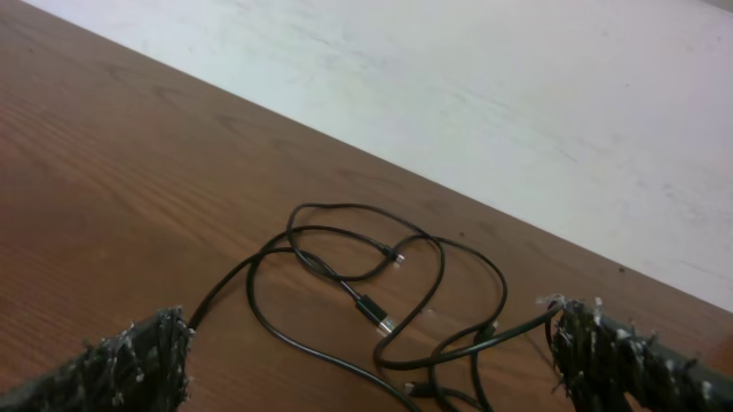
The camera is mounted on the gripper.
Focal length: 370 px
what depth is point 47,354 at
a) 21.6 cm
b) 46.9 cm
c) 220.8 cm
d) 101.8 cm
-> a)
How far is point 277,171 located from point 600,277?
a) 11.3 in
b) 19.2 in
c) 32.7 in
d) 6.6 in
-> b)
